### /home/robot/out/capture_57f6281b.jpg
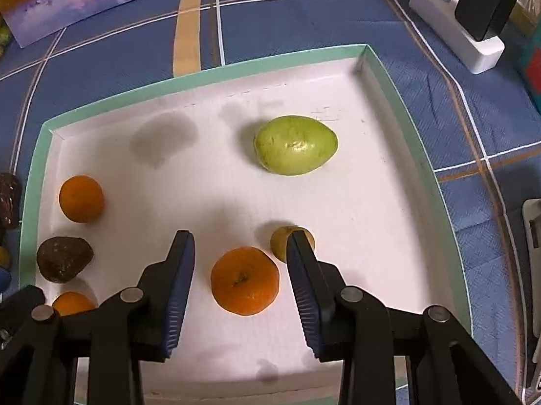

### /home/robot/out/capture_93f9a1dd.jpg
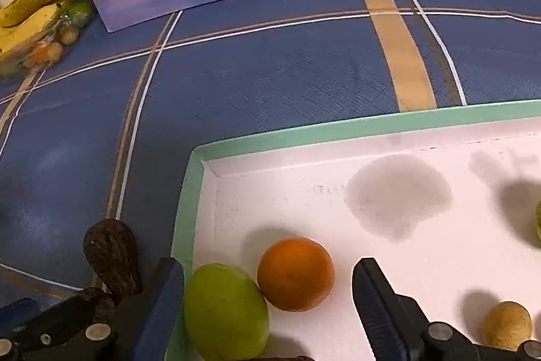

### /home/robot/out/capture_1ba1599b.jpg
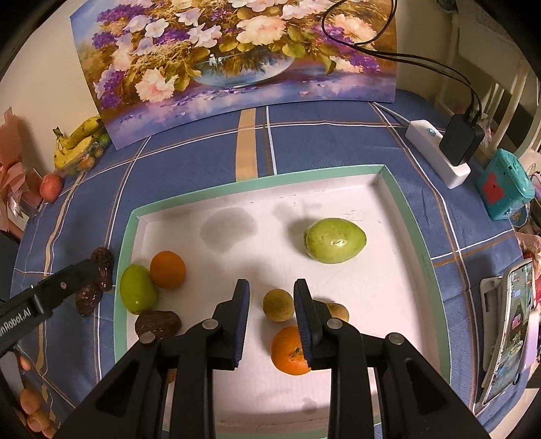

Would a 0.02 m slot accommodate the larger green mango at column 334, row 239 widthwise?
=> Nope.
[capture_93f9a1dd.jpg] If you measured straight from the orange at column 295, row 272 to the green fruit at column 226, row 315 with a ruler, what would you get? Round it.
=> Approximately 0.04 m.
